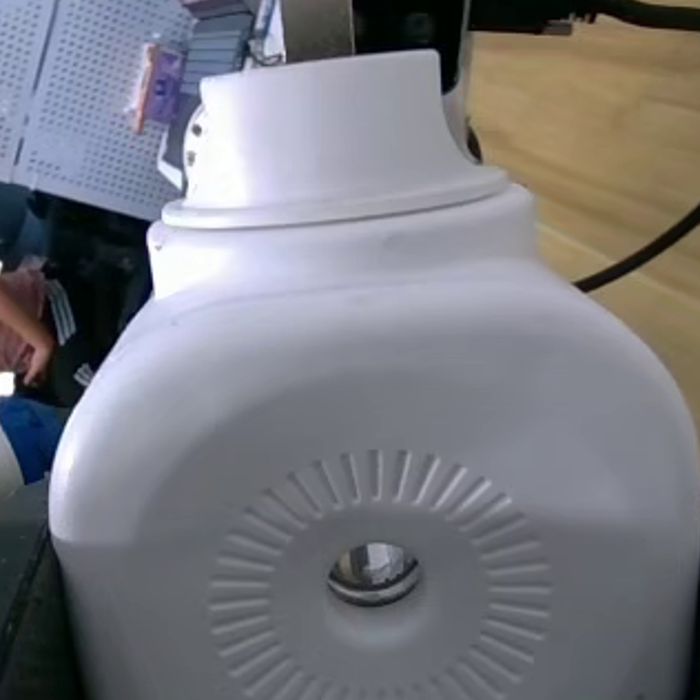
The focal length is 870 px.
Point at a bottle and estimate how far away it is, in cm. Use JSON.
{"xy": [377, 501], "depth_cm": 7.3}
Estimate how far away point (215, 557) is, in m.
0.074
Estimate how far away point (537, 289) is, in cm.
7.0
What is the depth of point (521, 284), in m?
0.070
